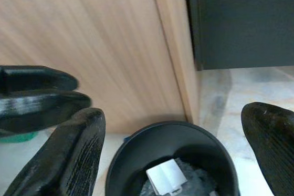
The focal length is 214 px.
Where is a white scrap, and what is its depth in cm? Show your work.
Position in the image: (166, 178)
Edge pixels: (160, 163), (175, 195)
Size in pixels = √((175 - 160)² + (195 - 163)²) = 35 px
True size ≈ 9.7 cm
Distance = focal length × true size / size in pixels = 214 × 9.7 / 35 = 59.3 cm
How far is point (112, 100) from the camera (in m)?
0.570
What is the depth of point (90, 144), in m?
0.076
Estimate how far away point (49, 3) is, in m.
0.310
